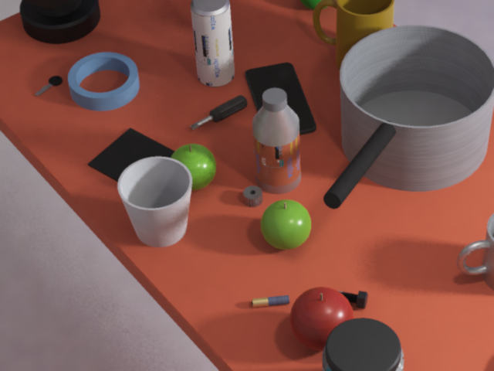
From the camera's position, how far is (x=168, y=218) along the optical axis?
1.574m

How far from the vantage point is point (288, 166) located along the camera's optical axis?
1645 millimetres

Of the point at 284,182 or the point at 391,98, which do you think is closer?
the point at 284,182

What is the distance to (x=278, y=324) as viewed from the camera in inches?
60.16

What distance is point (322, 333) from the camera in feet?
4.770

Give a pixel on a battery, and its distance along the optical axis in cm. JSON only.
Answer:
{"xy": [270, 301], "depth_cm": 154.1}

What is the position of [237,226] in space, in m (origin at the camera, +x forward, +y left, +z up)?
(1.641, 0.012, -0.051)

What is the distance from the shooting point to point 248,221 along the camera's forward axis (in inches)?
64.78

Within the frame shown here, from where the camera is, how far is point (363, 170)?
1520 mm

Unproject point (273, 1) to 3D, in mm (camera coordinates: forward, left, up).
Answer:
(1957, -40, 277)

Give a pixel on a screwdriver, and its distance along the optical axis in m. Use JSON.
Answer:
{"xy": [223, 111], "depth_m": 1.766}

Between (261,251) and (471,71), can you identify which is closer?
(261,251)

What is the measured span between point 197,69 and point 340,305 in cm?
49.6

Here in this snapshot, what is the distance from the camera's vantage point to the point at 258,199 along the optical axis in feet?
5.429

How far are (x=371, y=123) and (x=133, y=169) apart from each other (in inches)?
11.89

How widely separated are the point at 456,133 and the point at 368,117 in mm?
110

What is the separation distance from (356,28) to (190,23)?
0.953 ft

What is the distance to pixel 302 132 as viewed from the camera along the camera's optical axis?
174.6cm

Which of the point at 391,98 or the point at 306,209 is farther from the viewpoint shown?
the point at 391,98
